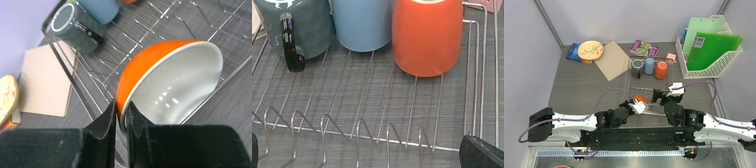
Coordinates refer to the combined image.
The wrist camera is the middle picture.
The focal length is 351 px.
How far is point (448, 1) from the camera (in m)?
0.34
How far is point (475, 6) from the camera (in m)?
0.51
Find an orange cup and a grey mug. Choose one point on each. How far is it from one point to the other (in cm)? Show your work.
Orange cup: pixel (427, 23), depth ≈ 35.6 cm
Grey mug: pixel (291, 1), depth ≈ 38.1 cm
Gap in the image plane ≈ 14.6 cm
Depth gap = 38.1 − 35.6 = 2.5 cm
Total distance = √(gap in the image plane² + depth gap²) = √(14.6² + 2.5²) = 14.8 cm
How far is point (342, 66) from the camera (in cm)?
47.2
